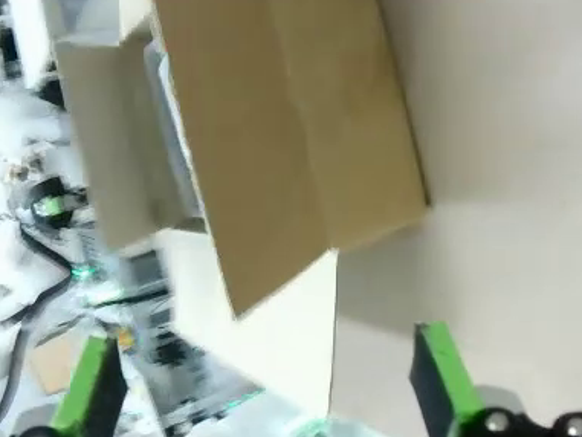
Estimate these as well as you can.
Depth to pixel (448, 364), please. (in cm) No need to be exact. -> 12 cm
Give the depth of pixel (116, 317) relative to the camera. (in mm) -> 2328 mm
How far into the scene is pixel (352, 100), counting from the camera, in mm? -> 384 mm
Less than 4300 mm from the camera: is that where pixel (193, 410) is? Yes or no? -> yes
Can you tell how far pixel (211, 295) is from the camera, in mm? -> 574 mm
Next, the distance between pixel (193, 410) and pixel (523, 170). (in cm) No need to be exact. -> 236 cm
